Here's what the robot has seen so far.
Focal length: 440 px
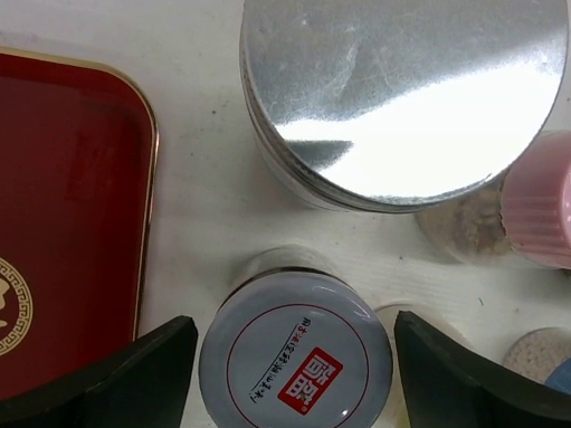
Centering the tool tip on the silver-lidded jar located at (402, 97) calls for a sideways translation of 2.1 cm to the right.
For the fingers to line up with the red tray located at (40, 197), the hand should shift 12.5 cm to the left.
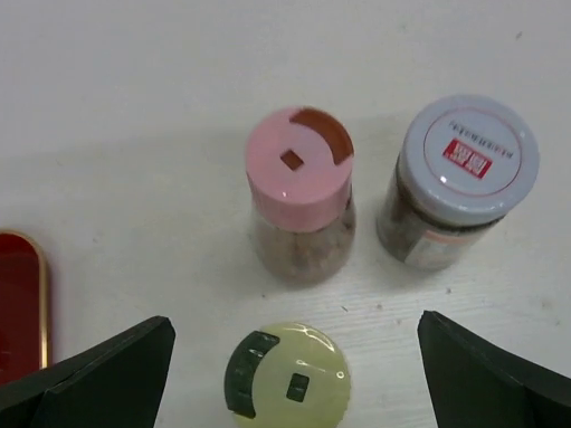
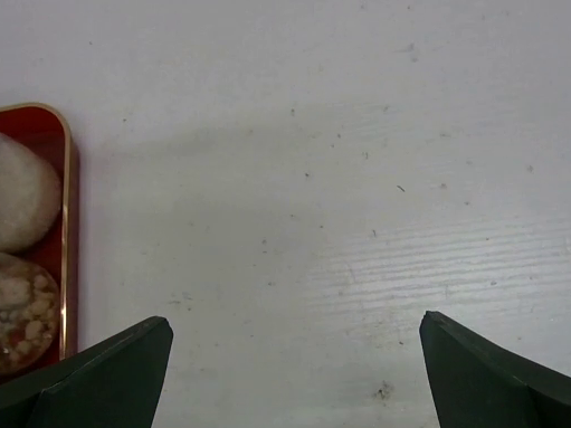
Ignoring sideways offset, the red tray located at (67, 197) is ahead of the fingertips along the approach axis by 10.0 cm.
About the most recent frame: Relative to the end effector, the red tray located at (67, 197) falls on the left.
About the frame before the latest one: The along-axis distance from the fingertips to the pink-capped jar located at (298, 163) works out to 7.0 cm.
